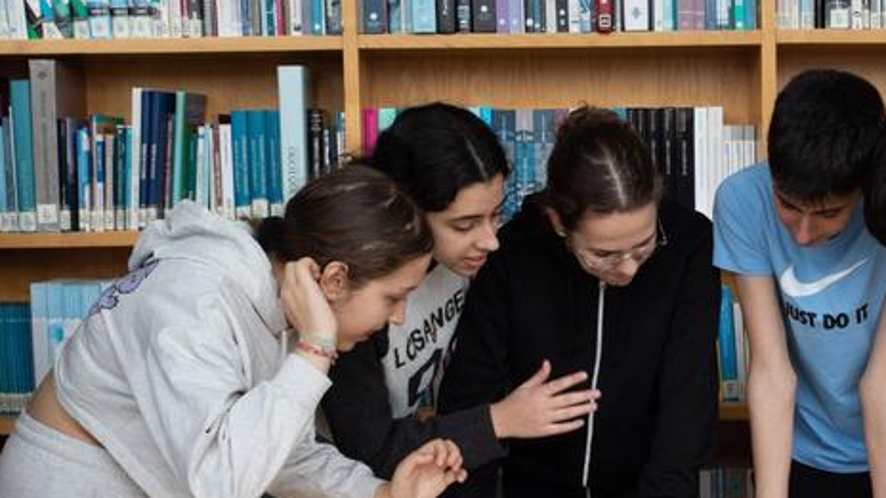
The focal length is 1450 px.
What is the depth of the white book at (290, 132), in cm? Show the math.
Opposite edges: (290, 64), (289, 199)
True size ≈ 28.8 cm
Apparent size = sqrt((290 - 289)^2 + (199 - 64)^2) = 135 px
Distance = focal length * true size / apparent size = 1450 * 28.8 / 135 = 309.3 cm
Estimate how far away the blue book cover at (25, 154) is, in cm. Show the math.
Opposite edges: (20, 79), (27, 229)
True size ≈ 32.3 cm
Apparent size = sqrt((27 - 20)^2 + (229 - 79)^2) = 150 px
Distance = focal length * true size / apparent size = 1450 * 32.3 / 150 = 312.2 cm
